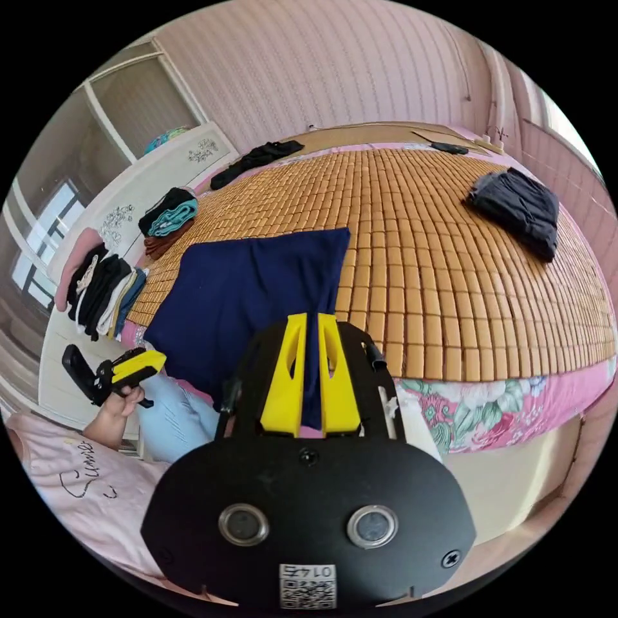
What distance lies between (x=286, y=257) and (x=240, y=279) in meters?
0.102

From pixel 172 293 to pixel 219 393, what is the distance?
327 mm

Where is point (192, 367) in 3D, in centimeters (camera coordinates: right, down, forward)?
(-21.6, 9.8, 28.2)

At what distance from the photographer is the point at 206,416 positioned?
459 mm

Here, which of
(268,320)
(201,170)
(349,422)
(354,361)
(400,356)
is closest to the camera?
(349,422)

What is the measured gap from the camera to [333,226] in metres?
0.350

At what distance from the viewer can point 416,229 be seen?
28.3 centimetres

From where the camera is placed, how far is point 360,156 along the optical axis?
0.532 m

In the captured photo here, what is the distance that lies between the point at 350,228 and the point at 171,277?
0.552 metres

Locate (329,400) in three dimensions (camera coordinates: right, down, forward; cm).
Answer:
(0.8, 3.4, 6.6)

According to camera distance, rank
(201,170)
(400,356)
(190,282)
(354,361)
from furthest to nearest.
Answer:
(201,170), (190,282), (400,356), (354,361)

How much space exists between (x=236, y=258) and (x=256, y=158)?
0.905m

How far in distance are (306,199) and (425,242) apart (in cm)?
34.0

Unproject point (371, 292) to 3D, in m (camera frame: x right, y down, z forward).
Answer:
(0.090, -0.031, 0.255)

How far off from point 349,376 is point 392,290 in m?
0.209

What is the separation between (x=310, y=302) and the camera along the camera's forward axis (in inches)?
10.32

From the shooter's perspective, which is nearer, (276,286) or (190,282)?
(276,286)

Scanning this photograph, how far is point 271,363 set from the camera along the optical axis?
0.265 ft

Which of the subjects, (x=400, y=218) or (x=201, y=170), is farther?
(x=201, y=170)

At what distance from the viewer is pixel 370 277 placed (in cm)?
26.9

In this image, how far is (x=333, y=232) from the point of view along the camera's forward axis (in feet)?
1.015

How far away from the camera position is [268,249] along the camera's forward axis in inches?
13.99

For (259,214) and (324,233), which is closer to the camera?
(324,233)
